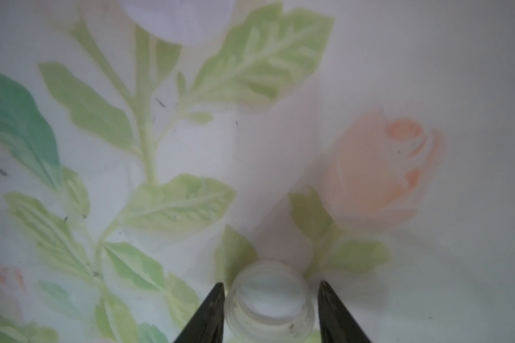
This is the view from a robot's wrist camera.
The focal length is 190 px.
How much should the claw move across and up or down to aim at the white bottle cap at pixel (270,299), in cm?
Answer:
left by 0.1, down by 0.6
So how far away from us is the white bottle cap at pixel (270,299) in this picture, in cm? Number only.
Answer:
9.7
